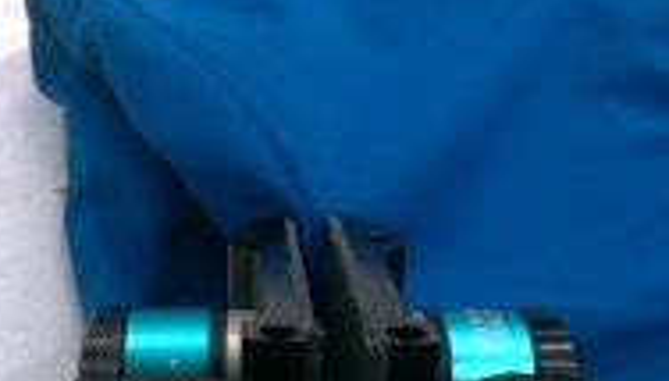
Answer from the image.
Is the point at 1,368 or the point at 325,37 the nearer one? Pretty sure it's the point at 1,368.
How far from the camera would you say the point at 243,172 is? Measure in centimeters. The point at 243,172 sits about 11.6 centimetres away.
What distance separates the point at 218,154 from the camera? Measure in centimeters. I'd estimate 11.6 centimetres.
camera to the point at 332,26 distance pls
Measure in centimeters. It's 16.7 centimetres away.
Camera-to-point at 51,332 range? Measure in centimeters. I'd say 12.5 centimetres.
Say whether the point at 247,176 is located less than 30 centimetres from the camera that shot this. True or false? True.
